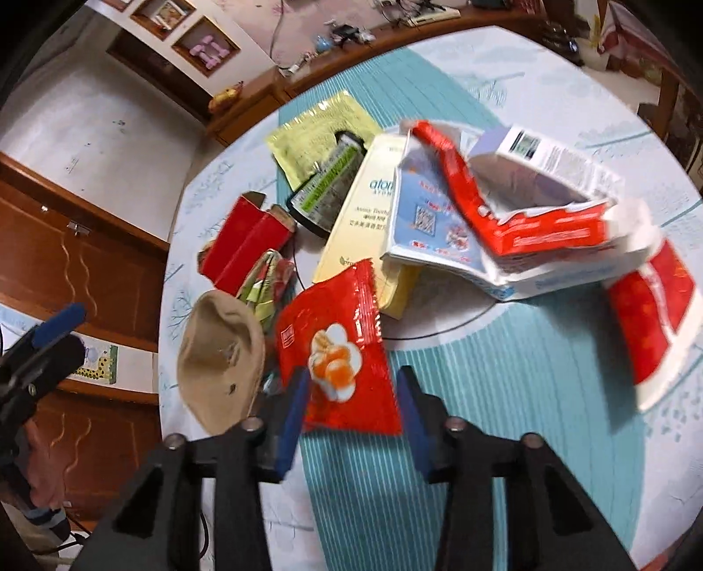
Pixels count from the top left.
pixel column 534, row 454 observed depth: 2.2 inches
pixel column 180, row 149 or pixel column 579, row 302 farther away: pixel column 180, row 149
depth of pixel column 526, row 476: 2.0 inches
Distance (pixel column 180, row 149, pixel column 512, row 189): 120.5 inches
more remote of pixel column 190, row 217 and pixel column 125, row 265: pixel column 125, row 265
